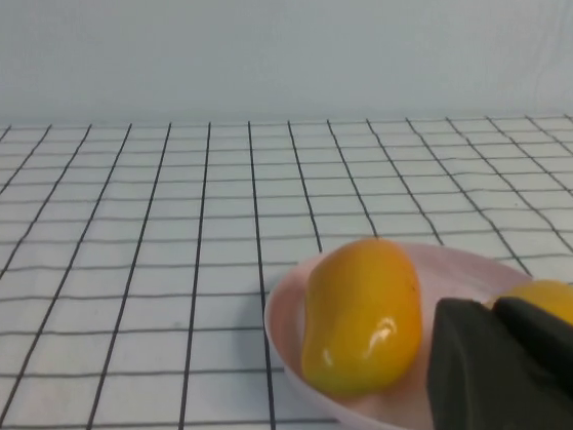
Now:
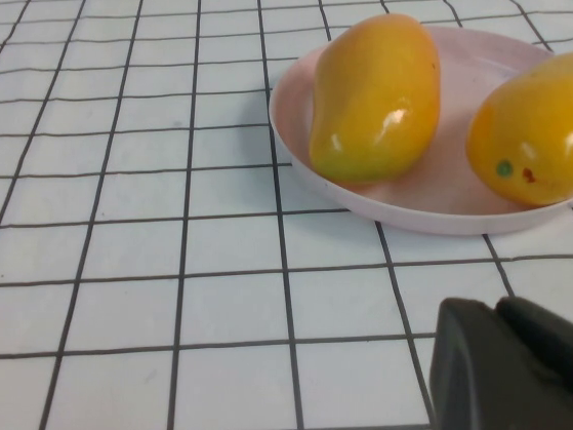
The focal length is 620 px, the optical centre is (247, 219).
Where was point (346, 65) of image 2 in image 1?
[335, 282]
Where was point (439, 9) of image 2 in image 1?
[418, 223]
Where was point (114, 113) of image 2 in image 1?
[118, 312]
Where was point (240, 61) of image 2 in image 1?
[238, 264]
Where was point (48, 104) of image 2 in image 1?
[57, 301]
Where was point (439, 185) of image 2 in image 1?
[425, 398]
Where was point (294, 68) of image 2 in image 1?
[288, 277]
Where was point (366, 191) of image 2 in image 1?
[356, 403]
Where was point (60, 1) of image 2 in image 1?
[76, 202]
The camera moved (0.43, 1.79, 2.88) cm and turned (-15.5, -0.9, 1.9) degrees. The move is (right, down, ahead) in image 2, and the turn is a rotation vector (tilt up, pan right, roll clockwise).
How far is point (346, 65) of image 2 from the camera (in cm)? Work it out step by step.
Same point in image 1: (335, 282)
Lens distortion: small
With the camera's turn undone = (335, 282) rotated by (15.5, 0.9, -1.9) degrees = (345, 110)
Parallax in y = 110 - 65 = 45 px
Pixels from centre = 110 - 219 = -109 px
Depth = (focal length * move down - pixels from centre * move ahead) / parallax = (620 * 1.79 - (-109) * 2.88) / 45 = (1109.8 - (-313.92)) / 45 = 1423.72 / 45 = 31.6 cm
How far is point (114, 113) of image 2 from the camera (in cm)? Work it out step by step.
Same point in image 1: (118, 312)
Lens distortion: small
With the camera's turn undone = (118, 312) rotated by (15.5, 0.9, -1.9) degrees = (129, 147)
Parallax in y = 147 - 113 = 34 px
Pixels from centre = 147 - 219 = -72 px
Depth = (focal length * move down - pixels from centre * move ahead) / parallax = (620 * 1.79 - (-72) * 2.88) / 34 = (1109.8 - (-207.36)) / 34 = 1317.16 / 34 = 38.7 cm
